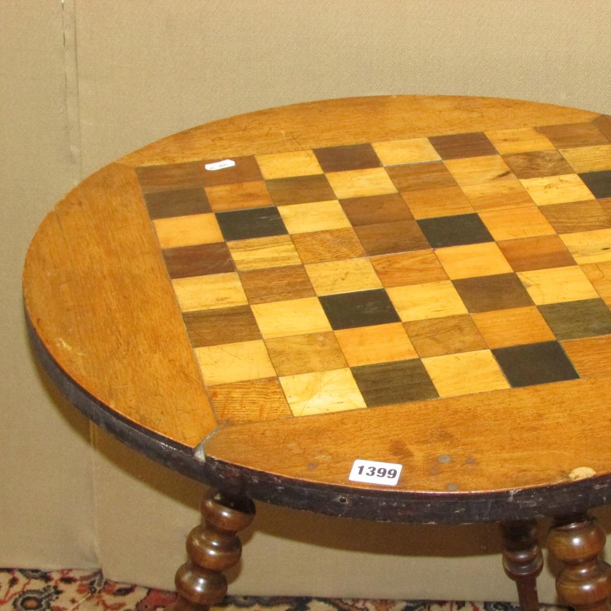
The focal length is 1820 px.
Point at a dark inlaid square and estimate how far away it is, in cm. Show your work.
Position in the image: (394, 383)
Endpoints: (354, 378), (432, 384)
Size in pixels = sqrt((432 - 354)^2 + (384 - 378)^2) = 78 px
Physical size: about 4.6 cm
Distance from the camera = focal length * physical size / size in pixels = 1820 * 4.6 / 78 = 107.3 cm
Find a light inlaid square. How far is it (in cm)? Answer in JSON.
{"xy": [604, 356], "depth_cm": 110.2}
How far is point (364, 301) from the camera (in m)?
1.15
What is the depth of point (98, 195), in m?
1.25
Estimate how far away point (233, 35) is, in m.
1.41
